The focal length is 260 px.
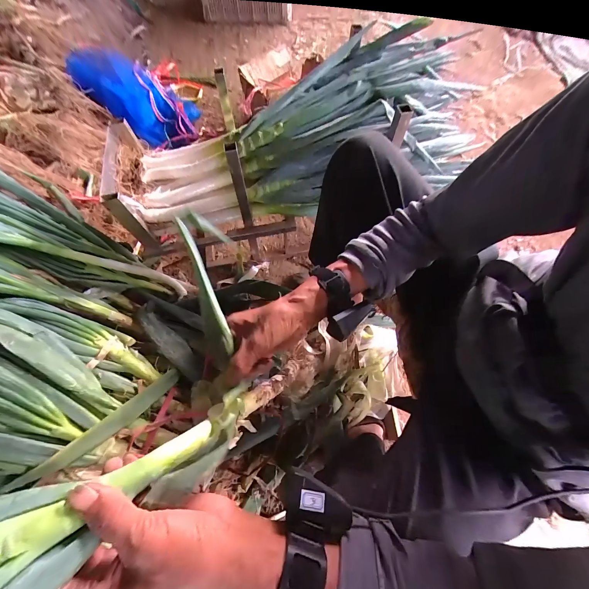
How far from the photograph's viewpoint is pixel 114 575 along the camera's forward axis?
19.1cm

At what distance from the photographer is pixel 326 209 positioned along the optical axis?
0.521 meters

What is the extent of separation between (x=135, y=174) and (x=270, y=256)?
0.425 meters

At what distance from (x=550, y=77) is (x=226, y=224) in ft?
5.347

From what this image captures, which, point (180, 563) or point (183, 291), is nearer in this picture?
point (180, 563)

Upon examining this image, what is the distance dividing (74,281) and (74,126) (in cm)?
59.0

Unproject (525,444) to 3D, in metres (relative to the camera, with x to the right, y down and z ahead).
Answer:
(0.297, 0.193, 0.338)

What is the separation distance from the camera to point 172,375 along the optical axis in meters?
0.626

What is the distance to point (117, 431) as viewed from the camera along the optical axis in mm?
526

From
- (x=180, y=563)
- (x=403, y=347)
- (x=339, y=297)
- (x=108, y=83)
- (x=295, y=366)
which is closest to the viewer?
(x=180, y=563)

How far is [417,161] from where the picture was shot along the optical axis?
634 millimetres

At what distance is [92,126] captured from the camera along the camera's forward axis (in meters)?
0.968

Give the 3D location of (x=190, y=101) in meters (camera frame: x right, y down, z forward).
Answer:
(-0.457, -0.844, 1.148)

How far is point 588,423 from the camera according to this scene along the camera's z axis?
0.293m

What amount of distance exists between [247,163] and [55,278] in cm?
58.4

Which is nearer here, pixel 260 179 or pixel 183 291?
pixel 260 179

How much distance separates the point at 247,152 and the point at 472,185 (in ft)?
1.729

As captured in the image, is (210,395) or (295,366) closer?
(295,366)

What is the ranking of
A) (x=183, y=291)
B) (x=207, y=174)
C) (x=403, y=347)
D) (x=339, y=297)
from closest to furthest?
(x=339, y=297) → (x=403, y=347) → (x=207, y=174) → (x=183, y=291)

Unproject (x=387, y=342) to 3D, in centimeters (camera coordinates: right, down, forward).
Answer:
(26.0, 13.5, 73.2)

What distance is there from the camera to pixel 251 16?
1466mm

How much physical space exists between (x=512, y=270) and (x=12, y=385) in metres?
0.832

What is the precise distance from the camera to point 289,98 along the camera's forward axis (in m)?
0.594
